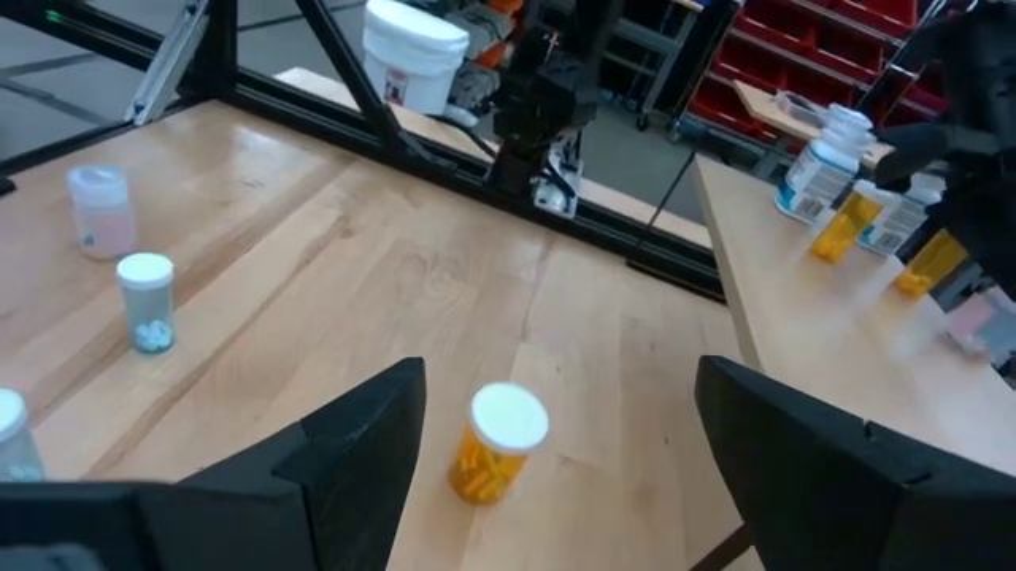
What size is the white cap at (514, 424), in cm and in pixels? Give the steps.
Real size ~ 4.5 cm
Opposite edges: (479, 389), (537, 446)
Size in pixels = sqrt((537 - 479)**2 + (446 - 389)**2) = 81 px
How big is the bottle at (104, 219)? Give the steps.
Real size ~ 6.3 cm
Opposite edges: (93, 165), (112, 257)
Size in pixels = sqrt((112 - 93)**2 + (257 - 165)**2) = 94 px
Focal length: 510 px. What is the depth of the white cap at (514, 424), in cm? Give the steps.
Depth = focal length * real size / size in pixels = 510 * 4.5 / 81 = 28.3 cm
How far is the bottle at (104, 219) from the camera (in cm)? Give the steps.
Depth = focal length * real size / size in pixels = 510 * 6.3 / 94 = 34.2 cm
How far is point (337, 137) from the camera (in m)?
0.59
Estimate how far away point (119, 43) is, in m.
0.59
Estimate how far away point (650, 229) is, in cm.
64.6
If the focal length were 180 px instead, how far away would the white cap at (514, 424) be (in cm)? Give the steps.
Depth = focal length * real size / size in pixels = 180 * 4.5 / 81 = 10.0 cm
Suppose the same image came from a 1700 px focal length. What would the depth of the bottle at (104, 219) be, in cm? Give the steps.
Depth = focal length * real size / size in pixels = 1700 * 6.3 / 94 = 113.9 cm
